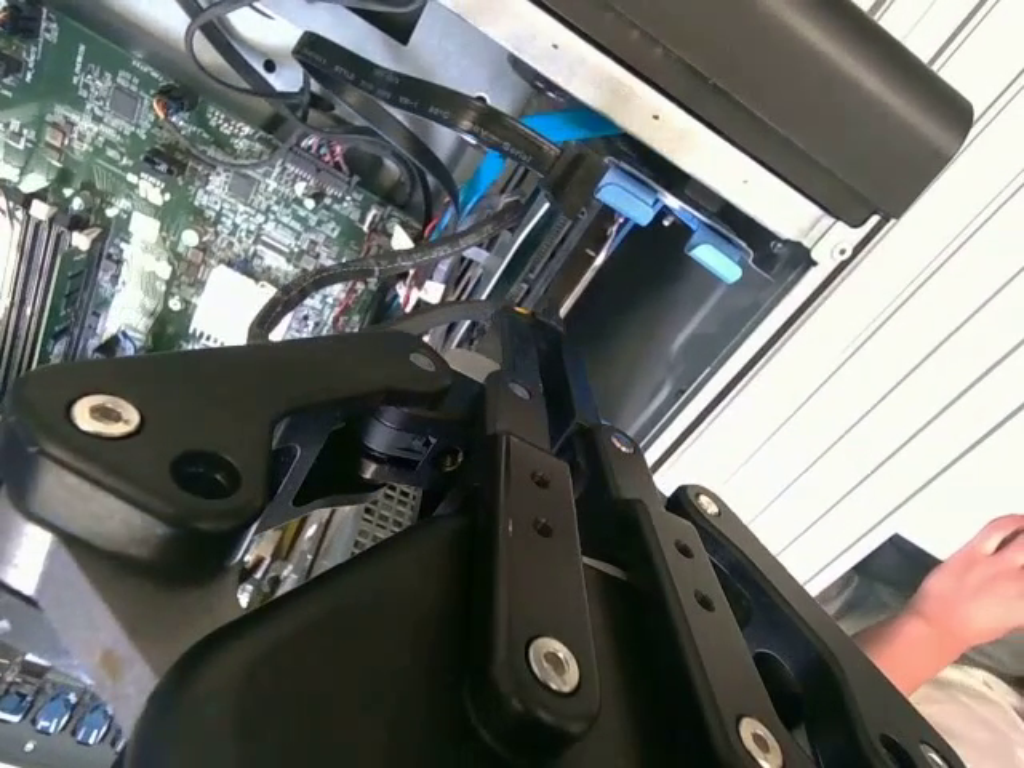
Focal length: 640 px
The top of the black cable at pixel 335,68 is 18.0 centimeters above the table.
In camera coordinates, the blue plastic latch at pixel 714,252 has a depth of 17.3 centimeters.
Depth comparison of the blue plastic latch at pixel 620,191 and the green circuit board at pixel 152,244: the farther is the green circuit board.
